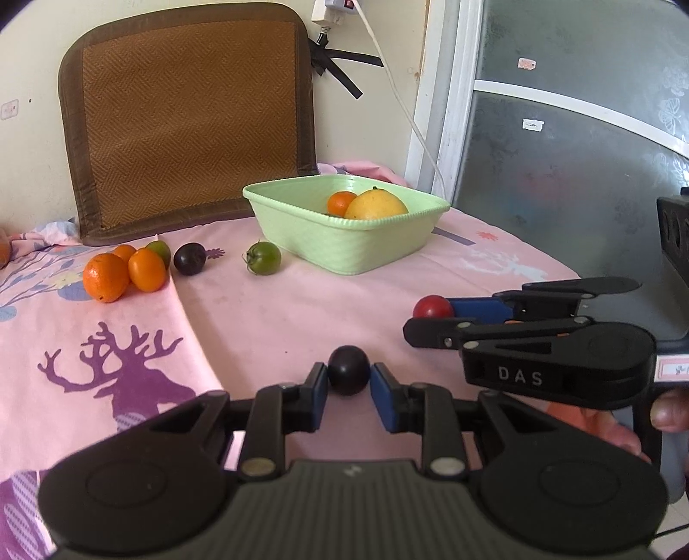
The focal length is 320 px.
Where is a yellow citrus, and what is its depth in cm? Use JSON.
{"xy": [376, 205], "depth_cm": 28.7}
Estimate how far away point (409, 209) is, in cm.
37.0
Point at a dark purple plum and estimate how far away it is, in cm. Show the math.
Location: (349, 369)
Edges: (348, 345), (348, 396)
Size in the image = 396 - 345 = 51 px
True size ~ 2.5 cm
Depth = focal length * true size / size in the image = 320 * 2.5 / 51 = 15.7 cm
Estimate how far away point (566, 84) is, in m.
0.353
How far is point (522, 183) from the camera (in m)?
0.495
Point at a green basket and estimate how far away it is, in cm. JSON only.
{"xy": [345, 250], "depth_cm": 25.3}
